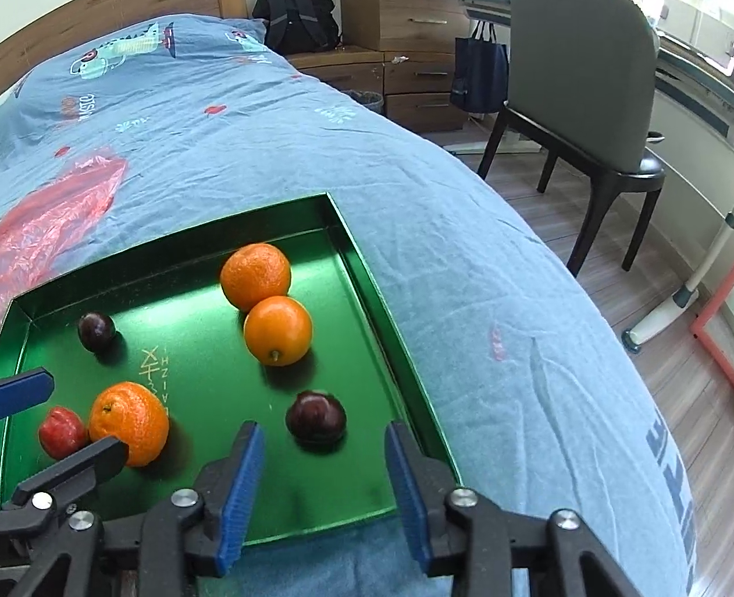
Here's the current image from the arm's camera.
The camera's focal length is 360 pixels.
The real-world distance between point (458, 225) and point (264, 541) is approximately 242 millimeters.
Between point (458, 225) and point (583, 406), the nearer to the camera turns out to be point (583, 406).
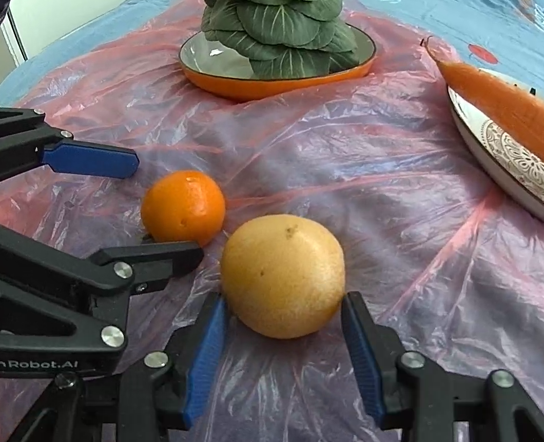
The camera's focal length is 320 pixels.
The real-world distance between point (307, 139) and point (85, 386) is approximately 157 millimeters.
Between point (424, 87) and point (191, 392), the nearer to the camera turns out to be point (191, 392).
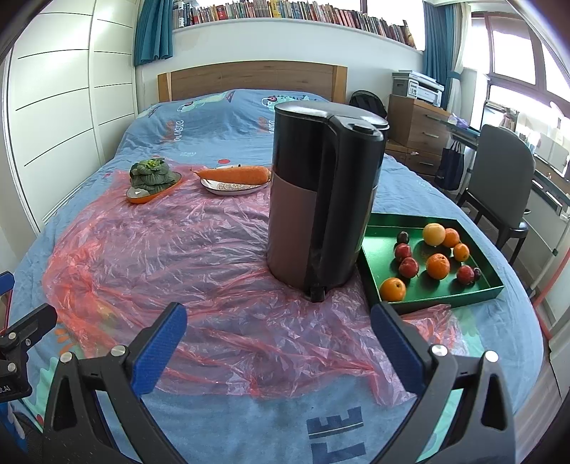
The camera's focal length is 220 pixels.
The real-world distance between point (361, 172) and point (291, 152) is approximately 92 millimeters.
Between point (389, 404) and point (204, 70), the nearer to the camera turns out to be point (389, 404).
